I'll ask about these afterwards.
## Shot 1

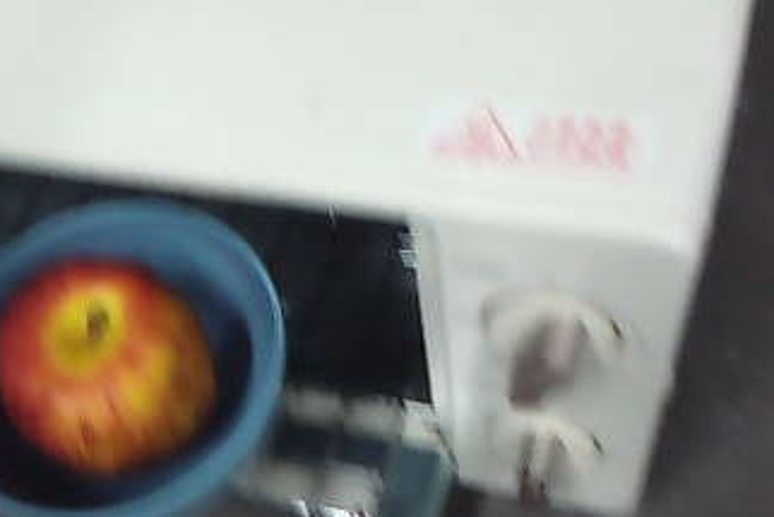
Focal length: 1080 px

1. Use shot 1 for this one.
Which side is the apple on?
left
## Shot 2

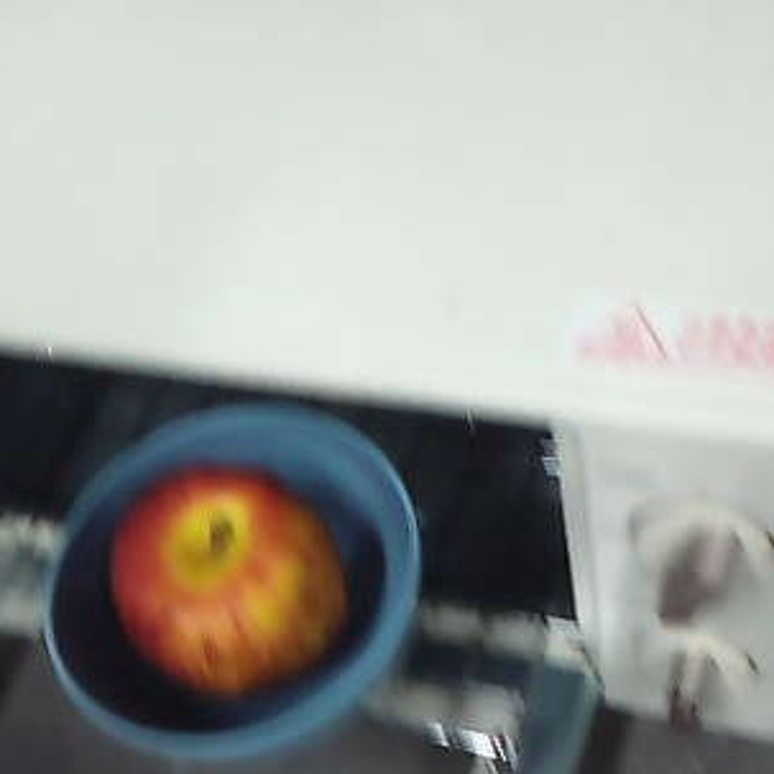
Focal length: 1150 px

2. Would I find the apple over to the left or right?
left
